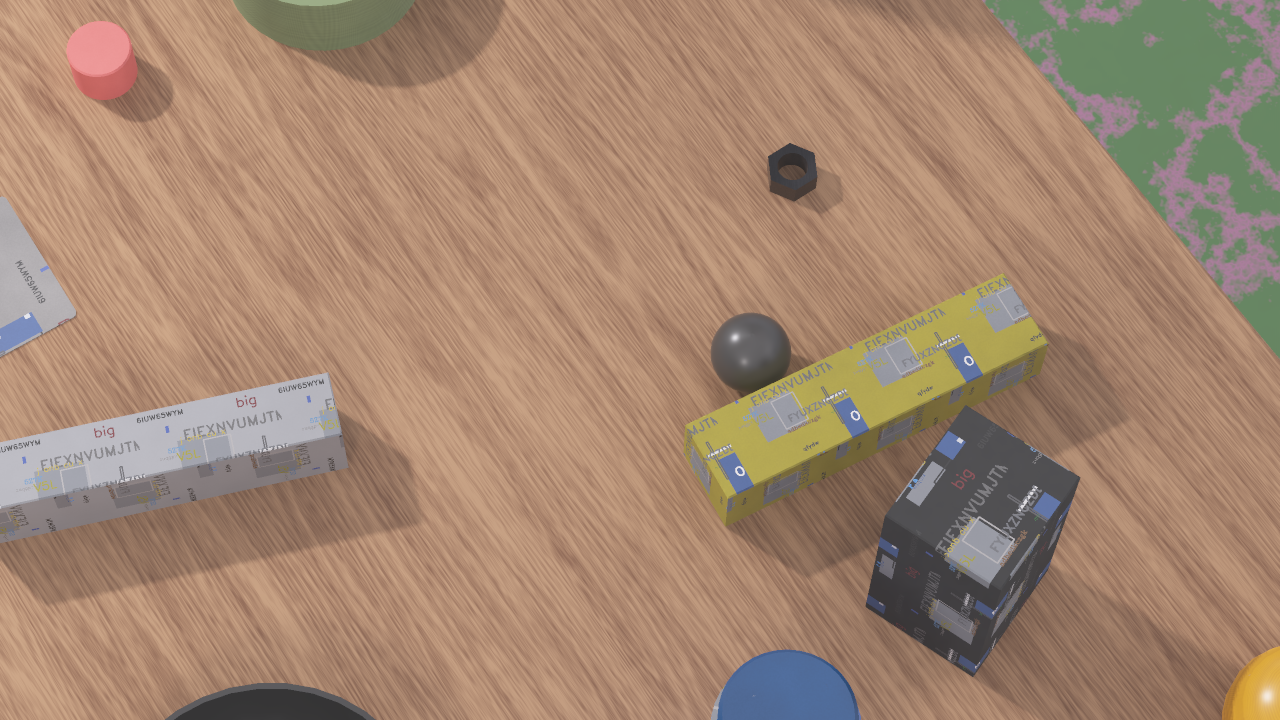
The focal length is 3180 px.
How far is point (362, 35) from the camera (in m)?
1.777
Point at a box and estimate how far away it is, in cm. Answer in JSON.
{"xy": [969, 540], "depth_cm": 152.6}
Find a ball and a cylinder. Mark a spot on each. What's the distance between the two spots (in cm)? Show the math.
Ball: pixel (750, 352), depth ~ 166.1 cm
Cylinder: pixel (102, 60), depth ~ 174.6 cm
Offset across the image ~ 38.8 cm
Depth offset = 174.6 - 166.1 = 8.5 cm
Straight-line distance = sqrt(offset across the image**2 + depth offset**2) = sqrt(38.8**2 + 8.5**2) = 39.7 cm
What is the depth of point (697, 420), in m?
1.646
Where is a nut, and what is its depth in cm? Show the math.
Position in the image: (792, 158)
Edges: (792, 144), (792, 200)
Apparent size = 200 - 144 = 56 px
Physical size ~ 3.2 cm
Depth = focal length * physical size / apparent size = 3180 * 3.2 / 56 = 181.7 cm
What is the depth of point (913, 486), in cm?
153.7
